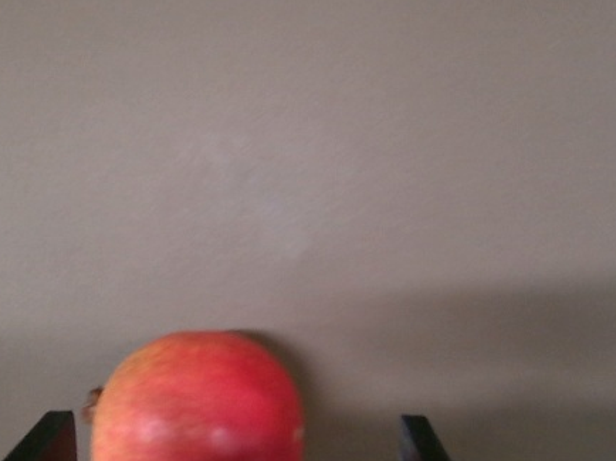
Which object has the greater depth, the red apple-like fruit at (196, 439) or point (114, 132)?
point (114, 132)

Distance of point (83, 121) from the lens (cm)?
25.9 centimetres

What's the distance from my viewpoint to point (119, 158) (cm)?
25.5 centimetres

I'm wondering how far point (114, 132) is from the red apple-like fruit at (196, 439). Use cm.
15.0 centimetres

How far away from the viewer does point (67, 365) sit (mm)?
257 millimetres

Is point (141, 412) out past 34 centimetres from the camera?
no

